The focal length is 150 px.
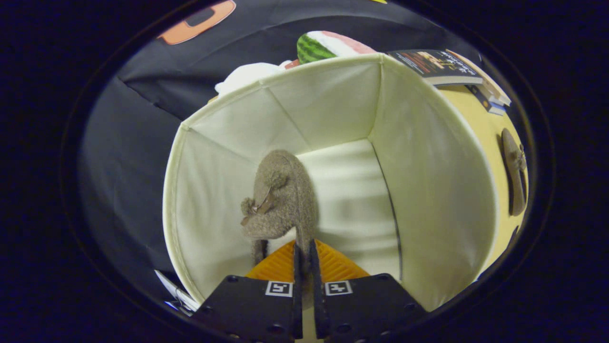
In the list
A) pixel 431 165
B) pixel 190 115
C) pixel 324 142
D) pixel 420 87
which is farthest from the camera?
pixel 190 115

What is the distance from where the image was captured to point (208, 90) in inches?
17.20

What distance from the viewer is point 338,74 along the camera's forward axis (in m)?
0.091

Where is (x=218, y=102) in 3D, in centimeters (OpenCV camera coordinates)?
(-7.5, -6.8, 9.6)

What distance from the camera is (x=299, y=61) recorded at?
21.2 cm

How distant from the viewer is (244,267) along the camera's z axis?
5.36 inches

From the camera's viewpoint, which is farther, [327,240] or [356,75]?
[327,240]

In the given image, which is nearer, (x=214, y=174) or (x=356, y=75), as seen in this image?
(x=356, y=75)

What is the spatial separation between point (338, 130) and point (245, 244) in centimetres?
19.8

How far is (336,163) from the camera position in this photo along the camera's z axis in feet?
0.711

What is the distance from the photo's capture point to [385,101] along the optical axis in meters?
0.117

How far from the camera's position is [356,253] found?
16.3cm

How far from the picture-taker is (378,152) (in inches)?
7.60

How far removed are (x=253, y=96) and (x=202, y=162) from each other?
0.089m

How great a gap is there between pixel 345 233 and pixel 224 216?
0.146m

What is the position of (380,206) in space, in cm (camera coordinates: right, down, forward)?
(9.3, 4.7, 18.0)

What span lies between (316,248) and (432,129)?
0.440 ft

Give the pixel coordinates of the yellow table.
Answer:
(480, 128)
